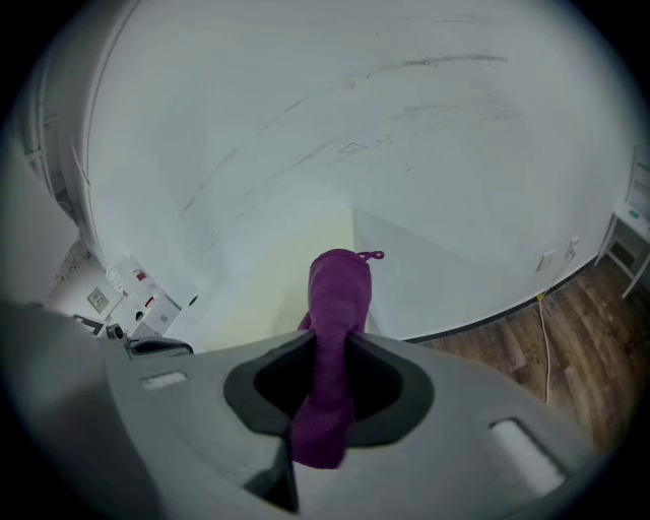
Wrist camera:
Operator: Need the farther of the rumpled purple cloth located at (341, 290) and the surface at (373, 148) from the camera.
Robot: the surface at (373, 148)
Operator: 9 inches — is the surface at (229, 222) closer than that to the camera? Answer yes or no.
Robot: no
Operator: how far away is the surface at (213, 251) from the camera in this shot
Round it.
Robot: 21 inches
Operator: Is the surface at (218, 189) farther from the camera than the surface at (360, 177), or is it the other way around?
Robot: the surface at (218, 189)
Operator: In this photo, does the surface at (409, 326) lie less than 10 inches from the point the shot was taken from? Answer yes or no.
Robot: no
